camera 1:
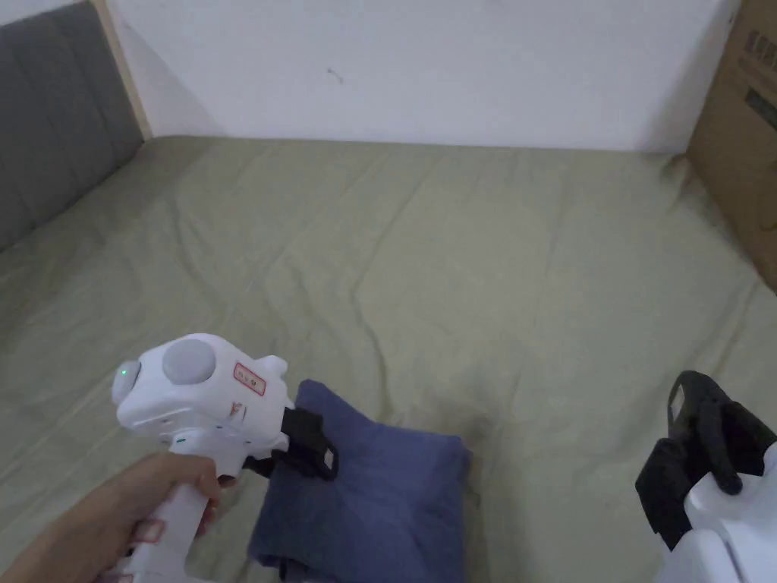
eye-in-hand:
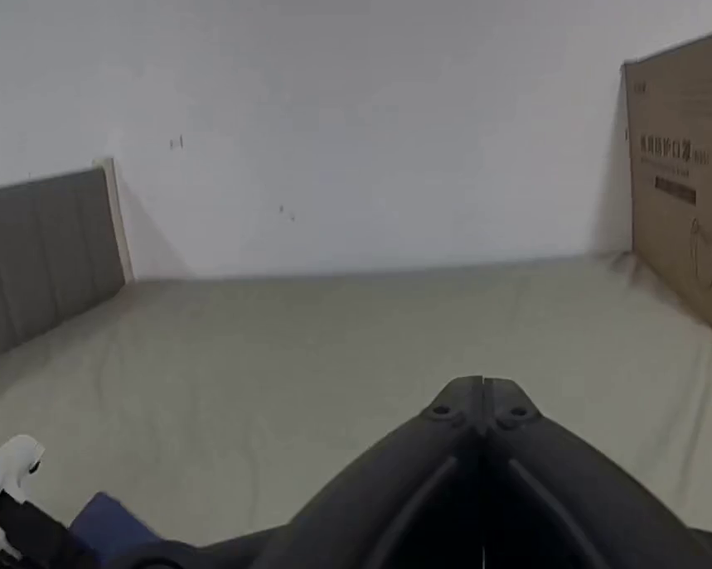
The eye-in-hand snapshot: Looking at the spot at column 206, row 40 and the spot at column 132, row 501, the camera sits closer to the spot at column 132, row 501.
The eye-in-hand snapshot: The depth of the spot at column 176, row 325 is 105.4cm.
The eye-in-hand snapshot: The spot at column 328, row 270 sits 132.8cm from the camera.
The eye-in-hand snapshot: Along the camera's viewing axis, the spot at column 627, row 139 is 102.1cm out.
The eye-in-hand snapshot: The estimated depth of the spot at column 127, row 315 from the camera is 114.0cm.
